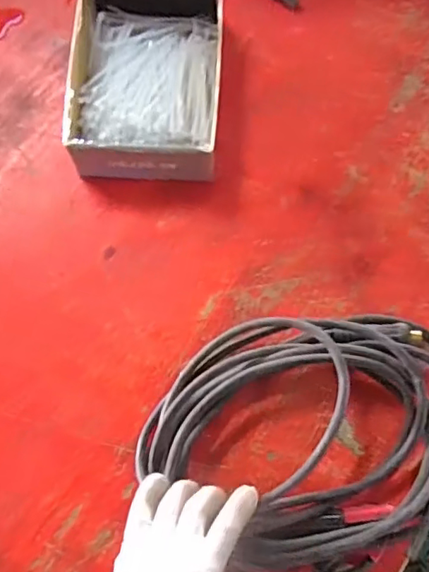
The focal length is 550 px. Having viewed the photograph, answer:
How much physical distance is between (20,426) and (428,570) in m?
1.110

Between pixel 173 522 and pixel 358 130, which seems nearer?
pixel 173 522

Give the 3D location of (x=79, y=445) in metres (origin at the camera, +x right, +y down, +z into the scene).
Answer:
(-0.152, 0.180, 0.602)

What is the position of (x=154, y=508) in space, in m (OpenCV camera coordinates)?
(-0.056, 0.210, 0.497)

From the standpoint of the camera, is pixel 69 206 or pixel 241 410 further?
pixel 69 206

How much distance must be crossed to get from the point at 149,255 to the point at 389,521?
15.82 inches

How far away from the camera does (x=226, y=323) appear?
25.50 inches

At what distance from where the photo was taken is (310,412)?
23.72 inches

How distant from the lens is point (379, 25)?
2.481 ft

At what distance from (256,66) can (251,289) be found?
296 mm

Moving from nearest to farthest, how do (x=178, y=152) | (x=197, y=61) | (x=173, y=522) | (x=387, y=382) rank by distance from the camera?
(x=173, y=522) < (x=387, y=382) < (x=178, y=152) < (x=197, y=61)

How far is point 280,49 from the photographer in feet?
2.446

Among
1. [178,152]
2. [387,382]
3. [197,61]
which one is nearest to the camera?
[387,382]

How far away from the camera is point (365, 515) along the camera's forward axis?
547mm

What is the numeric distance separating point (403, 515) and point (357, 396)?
0.468 feet

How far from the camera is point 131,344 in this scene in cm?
63.9

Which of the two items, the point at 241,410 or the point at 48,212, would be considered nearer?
the point at 241,410

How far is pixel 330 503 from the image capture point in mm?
556

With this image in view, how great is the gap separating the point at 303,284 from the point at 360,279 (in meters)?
0.069

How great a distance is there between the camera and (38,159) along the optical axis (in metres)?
0.724

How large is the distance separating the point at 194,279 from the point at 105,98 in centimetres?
24.8

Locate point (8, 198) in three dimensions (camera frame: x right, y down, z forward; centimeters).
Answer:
(-26.0, -10.9, 71.1)

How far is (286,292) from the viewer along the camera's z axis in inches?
25.90
